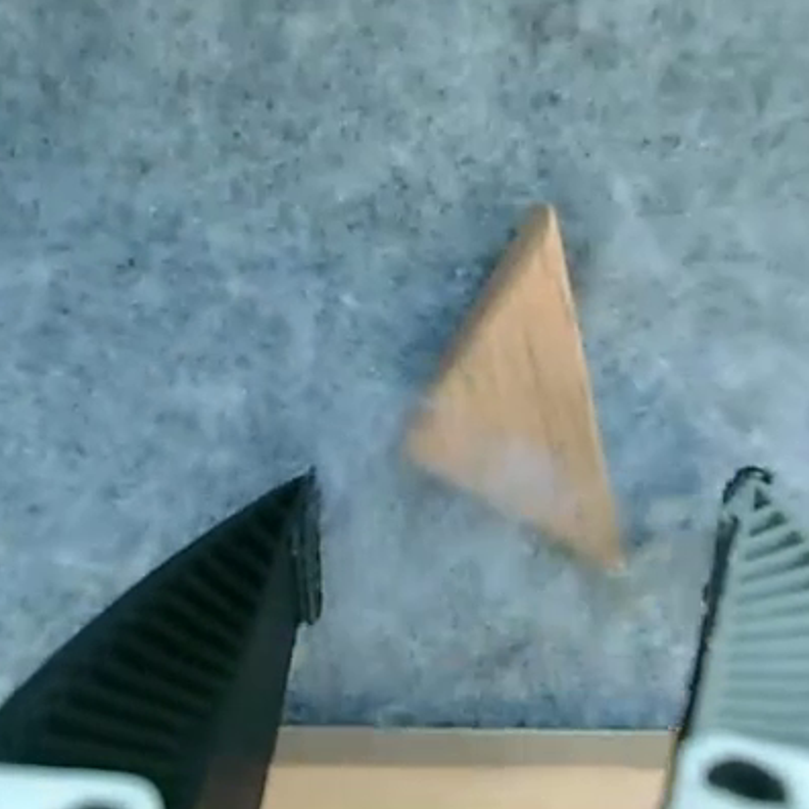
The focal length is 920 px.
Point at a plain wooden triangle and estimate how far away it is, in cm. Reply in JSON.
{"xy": [517, 405], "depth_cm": 11.2}
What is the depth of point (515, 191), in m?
0.112
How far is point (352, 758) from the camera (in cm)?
12.0
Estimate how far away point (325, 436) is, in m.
0.117
